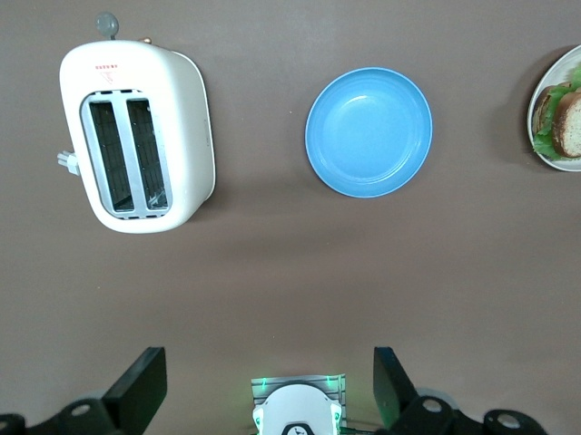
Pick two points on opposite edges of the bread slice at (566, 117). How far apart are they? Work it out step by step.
Physical span ≈ 9.3 cm
Edges: (566, 94), (566, 157)
Apparent span = 157 - 94 = 63 px
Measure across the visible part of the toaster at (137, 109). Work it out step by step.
Physical span ≈ 21.8 cm
Edges: (137, 41), (137, 232)
Apparent span = 232 - 41 = 191 px
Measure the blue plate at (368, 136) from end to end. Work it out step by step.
Physical span ≈ 19.8 cm
Edges: (368, 68), (368, 197)
Apparent span = 197 - 68 = 129 px
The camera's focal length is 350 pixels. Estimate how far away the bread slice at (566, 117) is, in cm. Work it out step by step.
Depth = focal length * physical span / apparent span = 350 * 9.3 / 63 = 51.7 cm
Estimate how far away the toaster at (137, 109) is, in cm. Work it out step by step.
Depth = focal length * physical span / apparent span = 350 * 21.8 / 191 = 39.9 cm
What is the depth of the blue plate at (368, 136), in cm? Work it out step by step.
Depth = focal length * physical span / apparent span = 350 * 19.8 / 129 = 53.7 cm
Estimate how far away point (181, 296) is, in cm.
65.5
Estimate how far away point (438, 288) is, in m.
0.664
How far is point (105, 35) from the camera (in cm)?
38.0
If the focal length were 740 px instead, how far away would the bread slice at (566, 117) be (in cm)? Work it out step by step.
Depth = focal length * physical span / apparent span = 740 * 9.3 / 63 = 109.2 cm
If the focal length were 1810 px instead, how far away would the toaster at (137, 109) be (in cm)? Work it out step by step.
Depth = focal length * physical span / apparent span = 1810 * 21.8 / 191 = 206.6 cm
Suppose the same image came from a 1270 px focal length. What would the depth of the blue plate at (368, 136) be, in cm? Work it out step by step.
Depth = focal length * physical span / apparent span = 1270 * 19.8 / 129 = 194.9 cm
